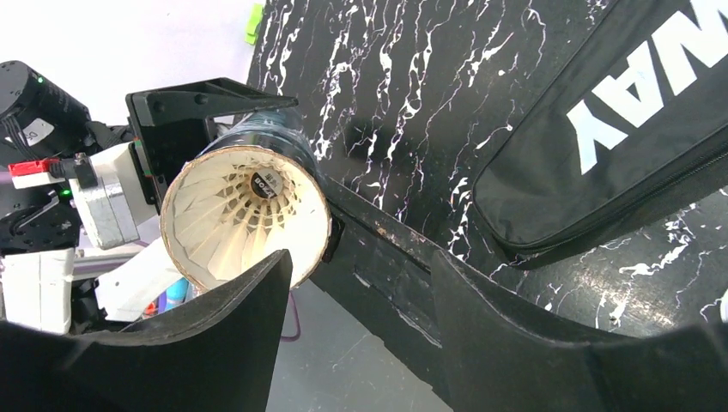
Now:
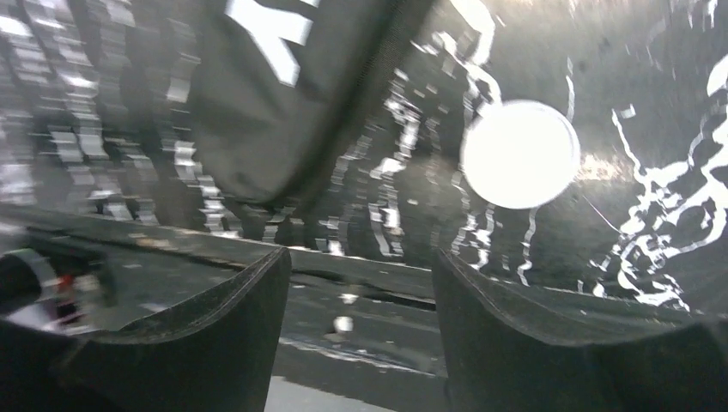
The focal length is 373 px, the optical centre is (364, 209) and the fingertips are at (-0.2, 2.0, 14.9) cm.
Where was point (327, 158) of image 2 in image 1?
[584, 239]
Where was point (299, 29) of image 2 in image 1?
[617, 141]
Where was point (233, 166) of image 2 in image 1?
[502, 211]
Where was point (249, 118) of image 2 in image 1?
[535, 182]
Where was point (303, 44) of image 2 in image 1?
[613, 151]
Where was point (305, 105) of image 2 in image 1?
[590, 190]
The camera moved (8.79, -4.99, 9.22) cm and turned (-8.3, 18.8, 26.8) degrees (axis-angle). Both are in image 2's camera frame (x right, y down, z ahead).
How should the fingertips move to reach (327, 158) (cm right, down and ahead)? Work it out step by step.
Same point in image 1: (584, 239)
Lens distortion: small
With the camera's turn undone = (584, 239) rotated by (8.3, -18.8, -26.8) degrees = (427, 121)
Disparity in x = 427 − 327 = 100 px
Pixels from centre = 427 − 364 = 63 px
Depth = (focal length × move right − pixels from centre × move ahead) ÷ disparity = (373 × 8.79 − 63 × 9.22) ÷ 100 = (3278.67 − 580.86) ÷ 100 = 2697.81 ÷ 100 = 27.0 cm
Right of the camera = (x − centre x) × depth ÷ focal length = (327 − 364) × 27.0 ÷ 373 = -2.7 cm
Down from the camera = (y − centre y) × depth ÷ focal length = (158 − 209) × 27.0 ÷ 373 = -3.7 cm
From the fingertips = (right, down, depth) − fingertips = (-2.7, -3.7, 27.0) − (-0.2, 2.0, 14.9) = (-2.5, -5.7, 12.1) cm
Between the fingers? no
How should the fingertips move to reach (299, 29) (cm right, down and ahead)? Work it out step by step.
Same point in image 1: (617, 141)
Lens distortion: small
With the camera's turn undone = (617, 141) rotated by (8.3, -18.8, -26.8) degrees = (416, 24)
Disparity in x = 416 − 299 = 117 px
Pixels from centre = 416 − 364 = 52 px
Depth = (focal length × move right − pixels from centre × move ahead) ÷ disparity = (373 × 8.79 − 52 × 9.22) ÷ 117 = (3278.67 − 479.44) ÷ 117 = 2799.23 ÷ 117 = 23.9 cm
Right of the camera ≈ -4.2 cm
Down from the camera ≈ -11.7 cm
From the fingertips = (right, down, depth) − fingertips = (-4.2, -11.7, 23.9) − (-0.2, 2.0, 14.9) = (-4.0, -13.7, 9.0) cm
Between the fingers? no
